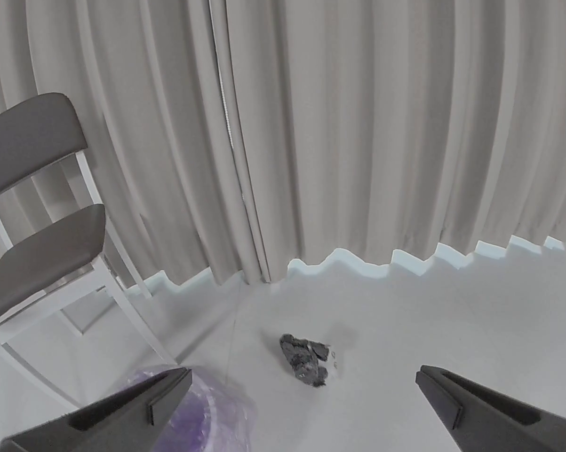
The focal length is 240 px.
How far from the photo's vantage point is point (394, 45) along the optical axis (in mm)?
492

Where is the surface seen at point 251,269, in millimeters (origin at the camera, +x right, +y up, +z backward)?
(-113, -153, -842)

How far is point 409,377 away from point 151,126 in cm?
102.6

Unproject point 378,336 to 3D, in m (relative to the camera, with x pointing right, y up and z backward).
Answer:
(0.278, -0.318, -0.628)

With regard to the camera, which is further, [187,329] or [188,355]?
[187,329]

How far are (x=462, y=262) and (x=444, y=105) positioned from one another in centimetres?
61.8

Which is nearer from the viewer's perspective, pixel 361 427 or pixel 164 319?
pixel 361 427

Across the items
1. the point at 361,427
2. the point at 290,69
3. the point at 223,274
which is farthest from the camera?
the point at 223,274

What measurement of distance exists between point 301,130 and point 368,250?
46.4 cm

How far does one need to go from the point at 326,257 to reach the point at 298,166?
37.1cm

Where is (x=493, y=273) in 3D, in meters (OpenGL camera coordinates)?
(0.832, -0.168, -0.745)

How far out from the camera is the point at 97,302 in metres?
0.888

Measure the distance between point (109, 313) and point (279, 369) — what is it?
737mm

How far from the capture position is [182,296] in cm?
88.0

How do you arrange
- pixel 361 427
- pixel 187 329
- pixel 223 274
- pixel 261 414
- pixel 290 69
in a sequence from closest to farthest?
pixel 361 427 → pixel 261 414 → pixel 290 69 → pixel 187 329 → pixel 223 274

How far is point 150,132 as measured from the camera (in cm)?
68.7

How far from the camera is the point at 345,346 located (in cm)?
62.1

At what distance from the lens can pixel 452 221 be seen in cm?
79.6

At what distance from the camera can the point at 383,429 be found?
406mm

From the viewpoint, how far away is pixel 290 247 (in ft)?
2.854

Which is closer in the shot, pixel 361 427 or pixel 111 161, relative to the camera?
pixel 361 427

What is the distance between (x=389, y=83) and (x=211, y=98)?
447 millimetres

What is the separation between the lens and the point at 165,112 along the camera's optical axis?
59.1 centimetres
